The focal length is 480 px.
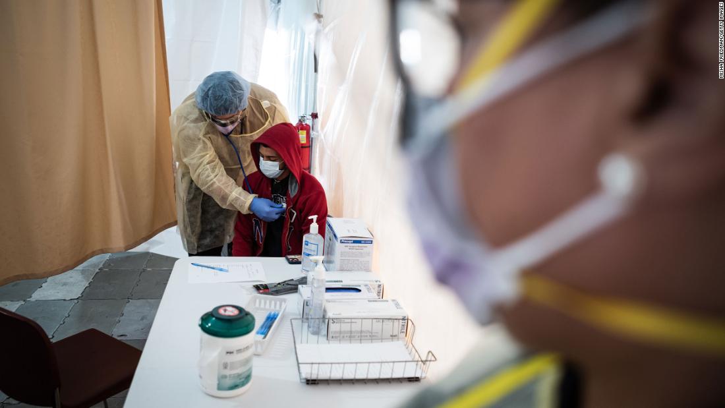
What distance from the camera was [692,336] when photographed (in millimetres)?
296

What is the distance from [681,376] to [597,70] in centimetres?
21

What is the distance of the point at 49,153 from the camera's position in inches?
88.0

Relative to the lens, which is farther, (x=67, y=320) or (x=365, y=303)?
(x=67, y=320)

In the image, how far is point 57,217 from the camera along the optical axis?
2.34 metres

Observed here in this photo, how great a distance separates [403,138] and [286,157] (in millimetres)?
1798

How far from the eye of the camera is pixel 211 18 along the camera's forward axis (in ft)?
11.8

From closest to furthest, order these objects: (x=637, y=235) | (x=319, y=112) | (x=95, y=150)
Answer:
(x=637, y=235) < (x=95, y=150) < (x=319, y=112)

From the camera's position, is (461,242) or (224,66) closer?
(461,242)

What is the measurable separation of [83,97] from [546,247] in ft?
8.82

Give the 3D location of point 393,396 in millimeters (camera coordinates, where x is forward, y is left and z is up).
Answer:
(1148, -74, -456)

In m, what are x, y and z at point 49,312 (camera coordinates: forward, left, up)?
(2.79, 1.81, -0.63)

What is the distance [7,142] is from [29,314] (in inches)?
46.8

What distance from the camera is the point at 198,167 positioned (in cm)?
260

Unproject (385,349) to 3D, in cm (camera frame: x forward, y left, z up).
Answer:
(129, -6, -39)

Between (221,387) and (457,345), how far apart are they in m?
0.53

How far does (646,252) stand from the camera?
292 mm

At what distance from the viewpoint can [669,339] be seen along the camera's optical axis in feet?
0.98

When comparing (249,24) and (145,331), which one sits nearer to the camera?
(145,331)

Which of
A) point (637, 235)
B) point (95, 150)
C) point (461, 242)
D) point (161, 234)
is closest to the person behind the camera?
point (637, 235)

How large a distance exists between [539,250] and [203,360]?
3.05 feet

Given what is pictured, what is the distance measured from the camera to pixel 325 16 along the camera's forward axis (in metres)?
2.79

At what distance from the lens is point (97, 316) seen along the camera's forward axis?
9.27 ft
